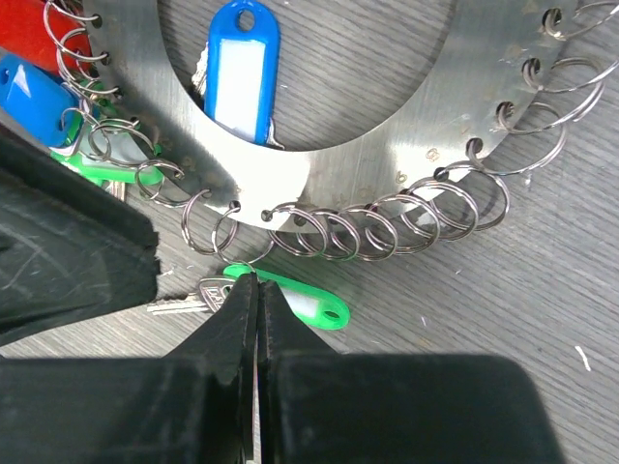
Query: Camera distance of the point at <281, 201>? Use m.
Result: About 0.139 meters.
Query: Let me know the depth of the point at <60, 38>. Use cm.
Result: About 13.1 centimeters.
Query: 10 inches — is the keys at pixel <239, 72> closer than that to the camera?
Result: Yes.
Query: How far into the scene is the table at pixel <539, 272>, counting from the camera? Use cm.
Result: About 13.4 centimeters.
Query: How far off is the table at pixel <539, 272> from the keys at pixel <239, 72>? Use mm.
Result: About 110 millimeters.
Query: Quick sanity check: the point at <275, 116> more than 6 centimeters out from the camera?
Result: Yes.
